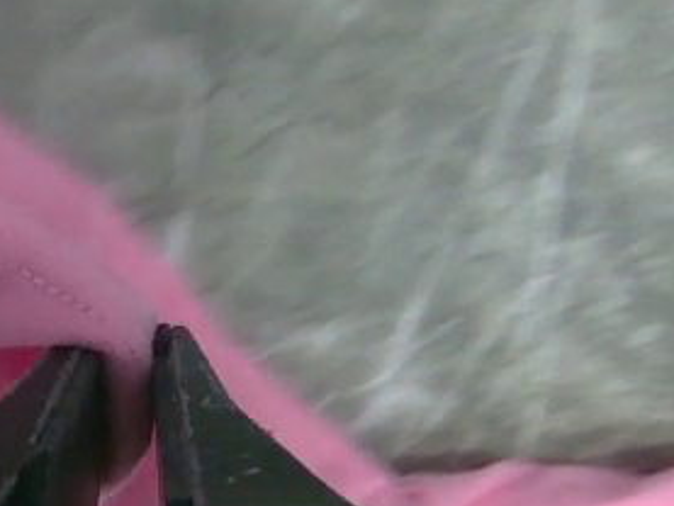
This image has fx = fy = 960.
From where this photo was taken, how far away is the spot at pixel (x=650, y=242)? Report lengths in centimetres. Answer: about 25.9 cm
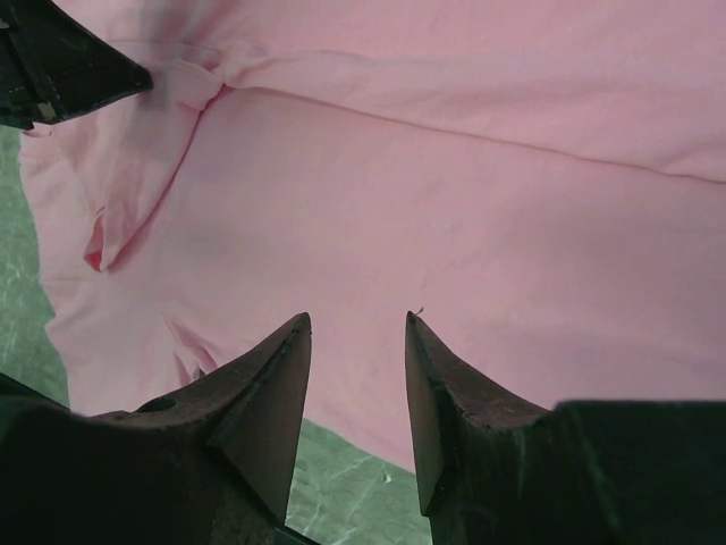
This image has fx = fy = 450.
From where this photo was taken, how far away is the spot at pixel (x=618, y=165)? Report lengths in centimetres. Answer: about 21.5 cm
